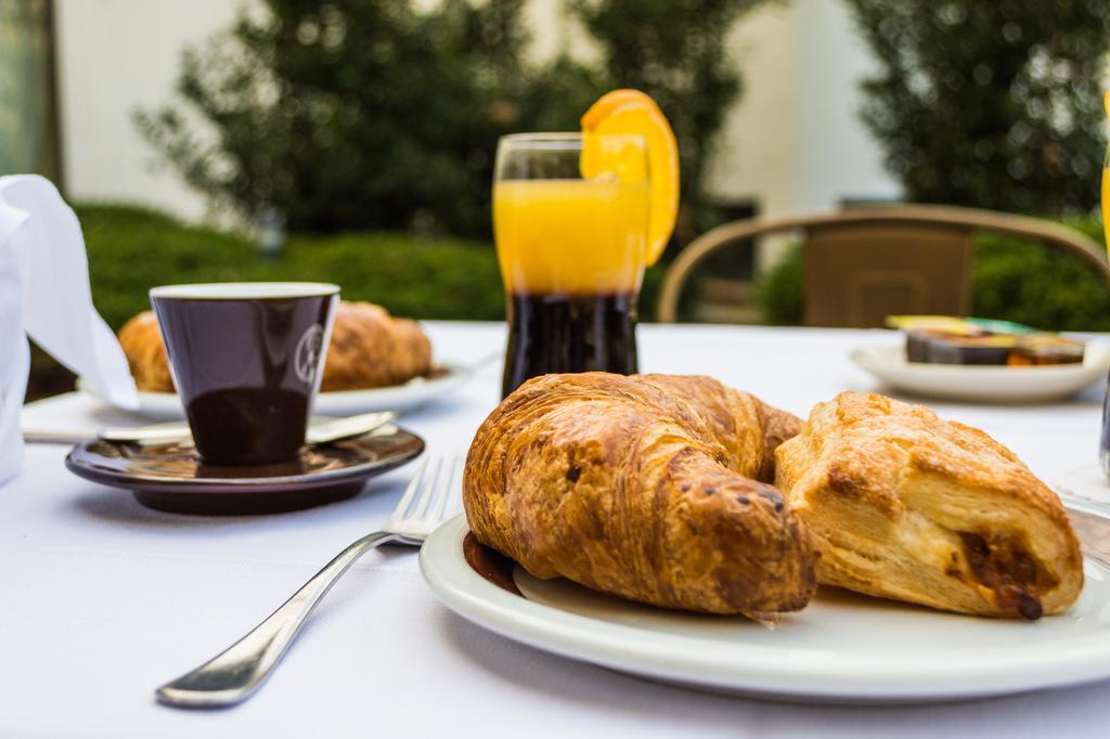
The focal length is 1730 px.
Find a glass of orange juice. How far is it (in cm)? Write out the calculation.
Location: (570, 253)
Opposite edges: (568, 371), (572, 133)
Size in the image = sqrt((572 - 568)^2 + (371 - 133)^2) = 238 px
Real size ≈ 12.0 cm
Depth = focal length * real size / size in the image = 1730 * 12.0 / 238 = 87.2 cm
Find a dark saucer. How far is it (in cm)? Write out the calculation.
Location: (242, 485)
Opposite edges: (73, 471), (422, 449)
Size in the image = sqrt((422 - 73)^2 + (471 - 449)^2) = 350 px
Real size ≈ 14.1 cm
Depth = focal length * real size / size in the image = 1730 * 14.1 / 350 = 69.7 cm
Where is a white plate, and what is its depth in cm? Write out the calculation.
Location: (326, 400)
Opposite edges: (80, 389), (473, 373)
Size in the image = sqrt((473 - 80)^2 + (389 - 373)^2) = 393 px
Real size ≈ 20.6 cm
Depth = focal length * real size / size in the image = 1730 * 20.6 / 393 = 90.7 cm
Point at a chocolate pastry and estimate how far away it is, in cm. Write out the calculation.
Location: (927, 511)
Opposite edges: (785, 443), (1082, 585)
Size in the image = sqrt((1082 - 785)^2 + (585 - 443)^2) = 329 px
Real size ≈ 10.3 cm
Depth = focal length * real size / size in the image = 1730 * 10.3 / 329 = 54.2 cm
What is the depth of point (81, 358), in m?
0.83
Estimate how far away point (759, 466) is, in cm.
62.5
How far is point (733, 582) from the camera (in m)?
0.51
